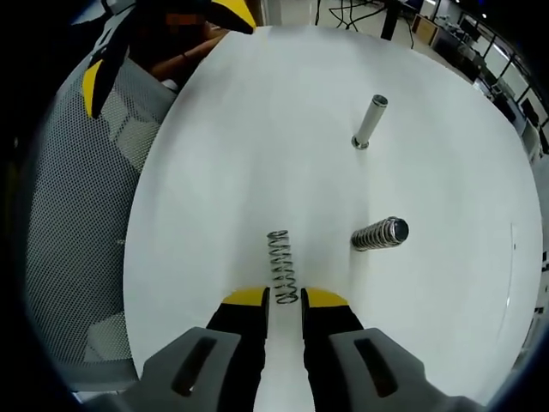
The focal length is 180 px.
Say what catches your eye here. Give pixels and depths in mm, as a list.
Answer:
- loose spring (282, 267): 127 mm
- bare pin (369, 120): 116 mm
- sprung pin (379, 234): 87 mm

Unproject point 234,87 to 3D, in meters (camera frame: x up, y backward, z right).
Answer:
(0.152, -0.185, -0.059)

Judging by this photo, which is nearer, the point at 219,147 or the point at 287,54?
the point at 219,147

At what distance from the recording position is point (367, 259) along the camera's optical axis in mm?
124

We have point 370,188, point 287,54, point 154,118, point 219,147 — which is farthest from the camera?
point 287,54

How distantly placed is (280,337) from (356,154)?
6.46 inches

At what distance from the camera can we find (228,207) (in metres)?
0.142

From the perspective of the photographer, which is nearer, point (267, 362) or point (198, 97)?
point (267, 362)

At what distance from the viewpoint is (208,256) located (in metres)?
0.133

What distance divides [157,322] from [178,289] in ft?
0.165

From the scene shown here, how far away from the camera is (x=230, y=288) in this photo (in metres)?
0.125

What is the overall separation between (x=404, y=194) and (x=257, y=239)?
13.2cm

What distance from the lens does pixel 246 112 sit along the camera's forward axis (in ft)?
0.558

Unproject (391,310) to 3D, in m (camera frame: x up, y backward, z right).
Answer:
(-0.081, -0.111, 0.089)

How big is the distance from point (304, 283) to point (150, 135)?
0.258 metres

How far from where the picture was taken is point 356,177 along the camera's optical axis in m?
0.143

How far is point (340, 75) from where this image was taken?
18.3 centimetres

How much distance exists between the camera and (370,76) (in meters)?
0.182
